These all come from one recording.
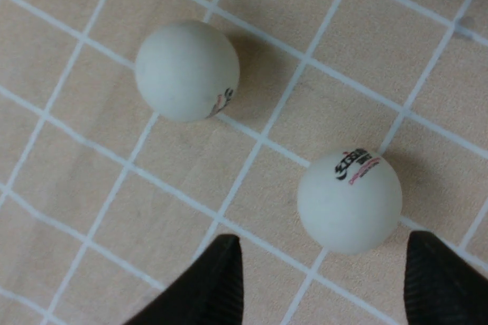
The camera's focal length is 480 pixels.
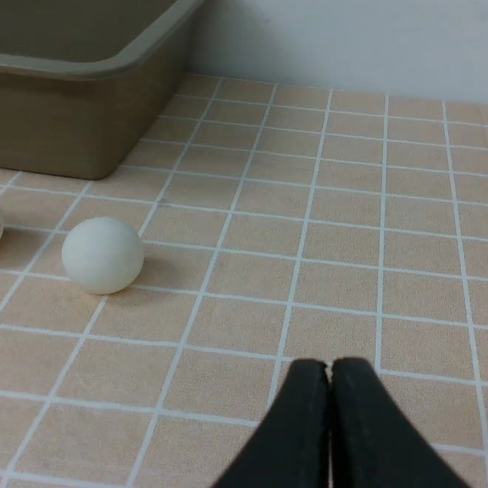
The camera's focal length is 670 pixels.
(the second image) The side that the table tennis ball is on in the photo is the left.
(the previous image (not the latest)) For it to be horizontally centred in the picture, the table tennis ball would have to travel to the left.
